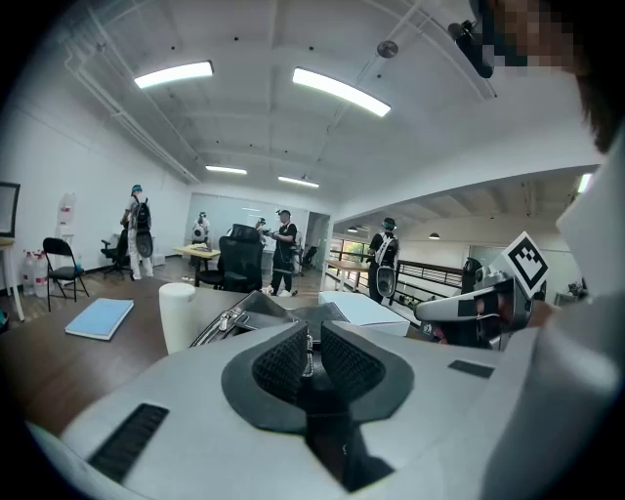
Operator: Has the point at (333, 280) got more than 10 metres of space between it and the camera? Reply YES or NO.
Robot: NO
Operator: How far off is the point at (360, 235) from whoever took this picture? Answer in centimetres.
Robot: ~668.0 centimetres
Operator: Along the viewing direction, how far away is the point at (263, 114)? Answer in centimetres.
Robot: ~253.7 centimetres
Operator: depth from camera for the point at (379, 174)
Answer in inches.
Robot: ~134.7 inches
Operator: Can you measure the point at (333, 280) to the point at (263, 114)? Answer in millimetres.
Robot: ~5121 millimetres
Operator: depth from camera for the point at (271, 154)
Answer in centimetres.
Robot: ~405.6 centimetres
